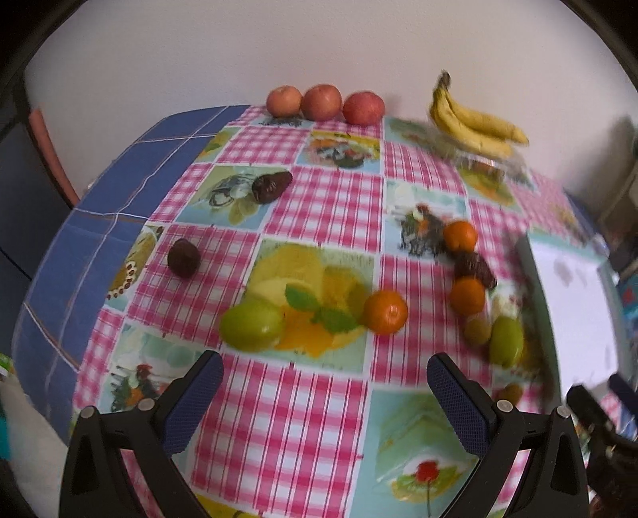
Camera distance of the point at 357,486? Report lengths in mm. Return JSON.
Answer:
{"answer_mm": 135}
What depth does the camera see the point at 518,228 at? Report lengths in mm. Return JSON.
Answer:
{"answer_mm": 272}
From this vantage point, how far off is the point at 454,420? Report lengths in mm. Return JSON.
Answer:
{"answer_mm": 74}
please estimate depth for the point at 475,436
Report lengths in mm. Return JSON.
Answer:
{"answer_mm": 58}
